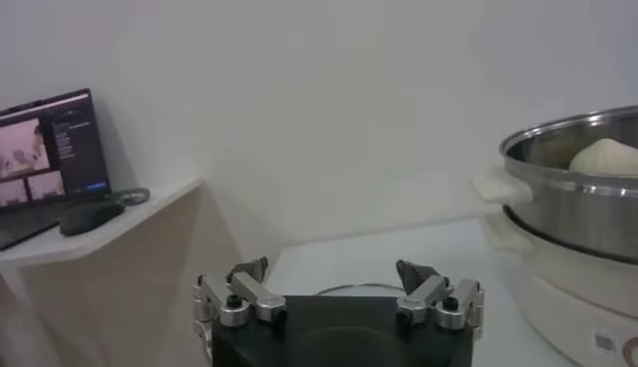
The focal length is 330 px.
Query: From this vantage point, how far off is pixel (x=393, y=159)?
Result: 69.7 centimeters.
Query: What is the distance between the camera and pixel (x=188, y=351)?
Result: 92.1 centimeters.
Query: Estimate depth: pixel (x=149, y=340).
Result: 93.2 centimeters.
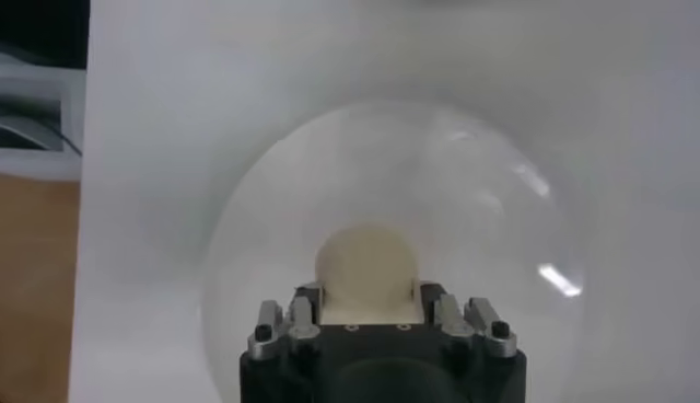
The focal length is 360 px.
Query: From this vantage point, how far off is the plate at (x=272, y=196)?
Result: 29.1 centimeters.
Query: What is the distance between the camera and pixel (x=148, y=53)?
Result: 28.8 centimeters.
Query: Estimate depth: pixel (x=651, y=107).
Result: 36.6 centimeters.
